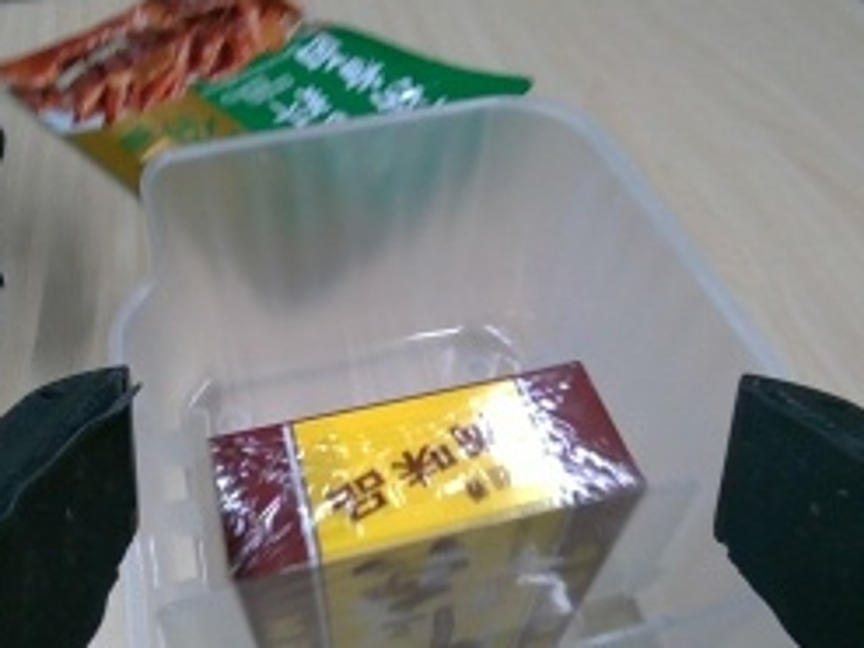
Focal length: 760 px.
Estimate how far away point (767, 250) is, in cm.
30.8
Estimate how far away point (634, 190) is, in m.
0.195
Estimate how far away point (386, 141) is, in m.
0.217
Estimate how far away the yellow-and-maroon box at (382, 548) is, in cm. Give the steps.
True size ≈ 5.7 cm
Opposite edges: (236, 580), (643, 493)
Apparent size = sqrt((643 - 236)^2 + (580 - 493)^2) = 416 px
Distance from the camera = focal length * true size / apparent size = 760 * 5.7 / 416 = 10.4 cm
